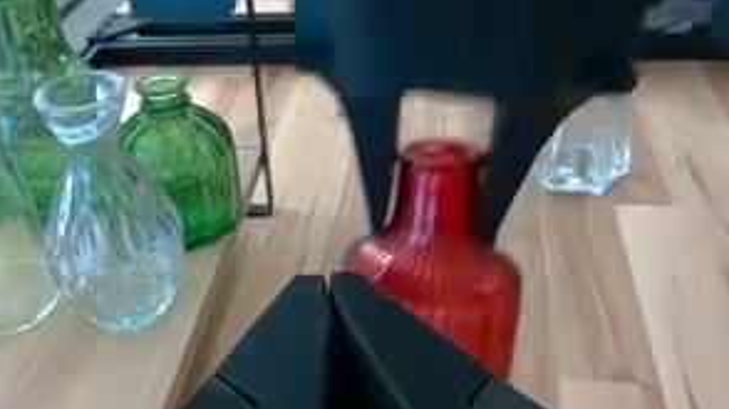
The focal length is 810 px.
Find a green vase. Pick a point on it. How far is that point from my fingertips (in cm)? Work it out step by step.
Where the fingertips would meet: pixel (335, 314), depth ≈ 11.0 cm
Green vase: pixel (174, 132), depth ≈ 40.6 cm
Forward = object depth - fingertip depth = 40.6 - 11.0 = 29.6 cm
Right of the fingertips ≈ -5.3 cm
Down from the fingertips ≈ -4.0 cm
Distance = √(forward² + right² + down²) = √(29.6² + (-5.3)² + (-4.0)²) = 30.3 cm
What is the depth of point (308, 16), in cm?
22.2
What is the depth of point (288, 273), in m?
0.460
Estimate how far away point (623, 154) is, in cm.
50.1
